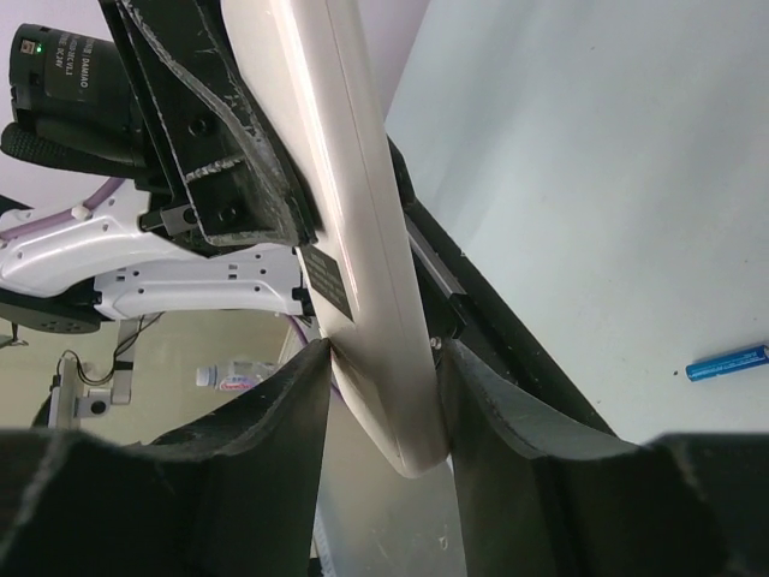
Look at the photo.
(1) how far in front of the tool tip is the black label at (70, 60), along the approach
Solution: Roughly 136 millimeters.
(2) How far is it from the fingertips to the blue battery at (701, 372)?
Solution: Roughly 224 millimeters.
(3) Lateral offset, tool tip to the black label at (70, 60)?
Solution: Left by 146 millimeters.
